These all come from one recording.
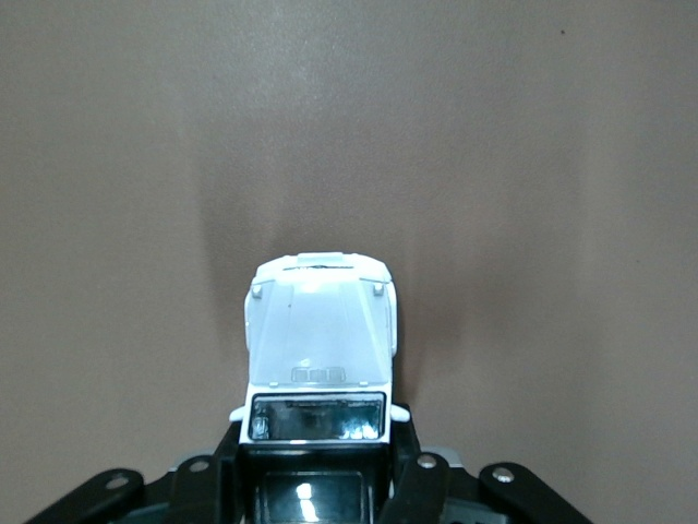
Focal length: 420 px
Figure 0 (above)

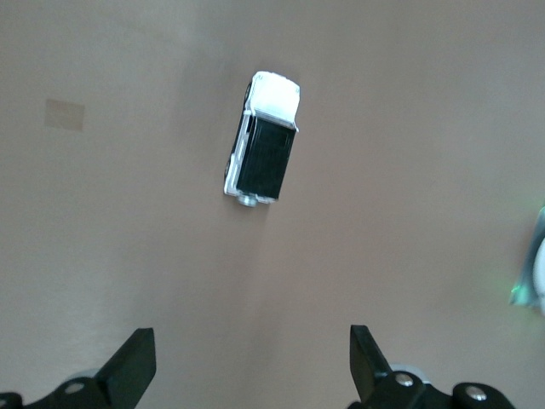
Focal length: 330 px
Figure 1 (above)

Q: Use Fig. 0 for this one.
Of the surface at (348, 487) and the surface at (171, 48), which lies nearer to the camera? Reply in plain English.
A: Of the surface at (348, 487) and the surface at (171, 48), the one in front from the camera's view is the surface at (348, 487).
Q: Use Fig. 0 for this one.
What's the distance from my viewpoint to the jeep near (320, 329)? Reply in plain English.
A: The camera's distance to the jeep near (320, 329) comes out to 13.2 centimetres.
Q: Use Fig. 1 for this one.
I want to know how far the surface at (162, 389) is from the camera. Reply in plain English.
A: Seen from the camera, the surface at (162, 389) lies at a depth of 35.4 centimetres.
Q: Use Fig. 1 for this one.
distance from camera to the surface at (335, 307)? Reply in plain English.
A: The distance from the camera to the surface at (335, 307) is 40.9 centimetres.
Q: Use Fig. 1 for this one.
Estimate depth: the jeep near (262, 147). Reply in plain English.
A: The camera sees the jeep near (262, 147) at a depth of 31.9 centimetres.
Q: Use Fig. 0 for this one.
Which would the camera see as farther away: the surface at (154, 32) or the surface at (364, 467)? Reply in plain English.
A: Looking at the surface at (154, 32) and the surface at (364, 467), the one further back is the surface at (154, 32).
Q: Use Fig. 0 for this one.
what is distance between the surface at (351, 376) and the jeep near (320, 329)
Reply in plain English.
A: Measured point to point, the surface at (351, 376) and the jeep near (320, 329) are 1.7 centimetres apart.
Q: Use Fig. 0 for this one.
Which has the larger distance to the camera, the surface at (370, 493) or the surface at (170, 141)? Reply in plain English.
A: Of the surface at (370, 493) and the surface at (170, 141), the one with the larger depth is the surface at (170, 141).
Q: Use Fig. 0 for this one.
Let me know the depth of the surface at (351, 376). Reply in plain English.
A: The range from the camera to the surface at (351, 376) is 13.0 centimetres.
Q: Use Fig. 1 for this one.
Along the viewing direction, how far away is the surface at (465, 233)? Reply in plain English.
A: The estimated depth of the surface at (465, 233) from the camera is 46.0 centimetres.
